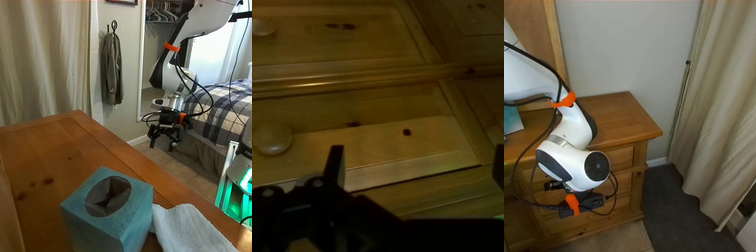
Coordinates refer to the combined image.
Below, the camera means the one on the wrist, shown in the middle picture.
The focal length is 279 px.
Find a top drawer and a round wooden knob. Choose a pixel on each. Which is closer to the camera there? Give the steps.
Top drawer: at (370, 141), depth ≈ 36.5 cm
Round wooden knob: at (271, 140), depth ≈ 32.2 cm
Comparison: 32.2 < 36.5
Answer: round wooden knob
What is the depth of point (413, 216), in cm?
31.5
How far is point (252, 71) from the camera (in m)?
0.396
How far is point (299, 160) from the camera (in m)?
0.331
